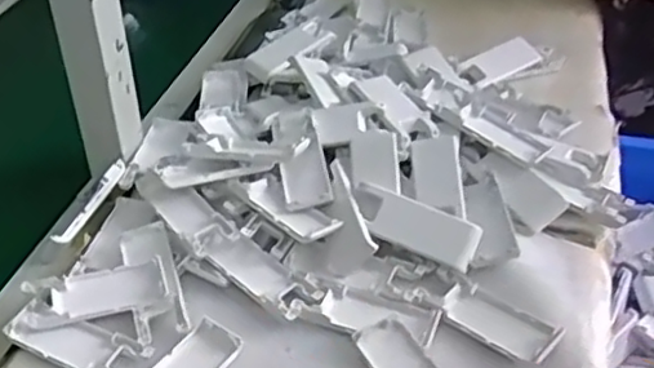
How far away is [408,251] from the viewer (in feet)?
1.977

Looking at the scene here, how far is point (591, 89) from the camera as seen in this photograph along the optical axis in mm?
796

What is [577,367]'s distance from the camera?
1.733 feet

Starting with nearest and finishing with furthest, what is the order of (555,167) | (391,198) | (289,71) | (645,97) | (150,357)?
(150,357), (391,198), (555,167), (289,71), (645,97)

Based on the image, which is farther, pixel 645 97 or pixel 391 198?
pixel 645 97

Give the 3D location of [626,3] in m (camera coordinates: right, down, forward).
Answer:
(0.348, -0.211, 0.924)

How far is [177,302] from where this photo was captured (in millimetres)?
560

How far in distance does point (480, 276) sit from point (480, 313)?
0.031 m

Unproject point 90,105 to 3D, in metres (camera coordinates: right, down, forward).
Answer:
(-0.201, -0.067, 0.636)

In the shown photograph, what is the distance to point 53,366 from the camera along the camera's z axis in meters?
0.522

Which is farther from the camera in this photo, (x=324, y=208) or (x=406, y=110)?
(x=406, y=110)

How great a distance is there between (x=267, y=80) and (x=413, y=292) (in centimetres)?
30.3

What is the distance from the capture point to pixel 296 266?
60.5 cm

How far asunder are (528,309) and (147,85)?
31.77 inches

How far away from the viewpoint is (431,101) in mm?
713

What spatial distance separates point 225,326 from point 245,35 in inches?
17.15

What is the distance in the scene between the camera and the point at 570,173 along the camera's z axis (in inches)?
27.00

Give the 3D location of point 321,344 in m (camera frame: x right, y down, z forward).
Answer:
(-0.004, 0.116, 0.550)

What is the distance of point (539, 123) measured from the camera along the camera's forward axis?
28.78 inches

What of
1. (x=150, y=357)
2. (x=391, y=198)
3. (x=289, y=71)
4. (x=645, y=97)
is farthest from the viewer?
(x=645, y=97)

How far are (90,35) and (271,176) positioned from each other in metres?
0.187

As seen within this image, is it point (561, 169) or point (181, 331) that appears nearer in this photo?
point (181, 331)

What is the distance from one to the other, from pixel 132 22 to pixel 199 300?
2.217 feet
